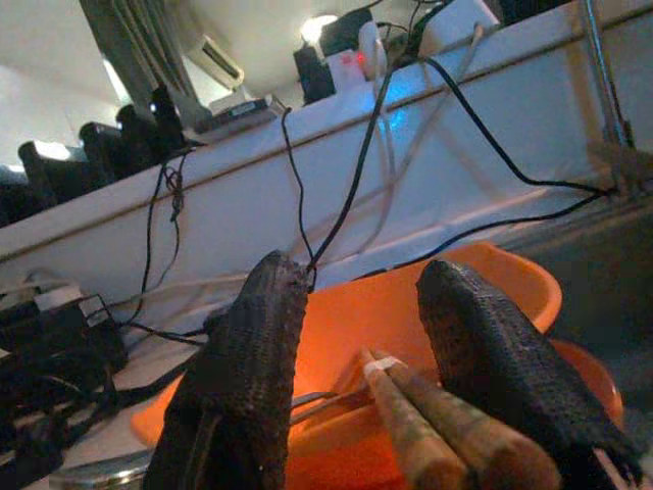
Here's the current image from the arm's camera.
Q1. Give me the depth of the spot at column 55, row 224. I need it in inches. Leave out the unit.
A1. 21.3

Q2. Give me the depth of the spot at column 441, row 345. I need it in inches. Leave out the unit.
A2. 3.4

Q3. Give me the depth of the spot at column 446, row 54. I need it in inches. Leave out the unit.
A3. 18.2

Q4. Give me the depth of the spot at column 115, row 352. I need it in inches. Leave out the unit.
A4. 20.8

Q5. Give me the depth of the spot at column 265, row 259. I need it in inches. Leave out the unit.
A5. 3.7

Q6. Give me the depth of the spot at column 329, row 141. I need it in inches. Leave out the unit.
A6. 20.3

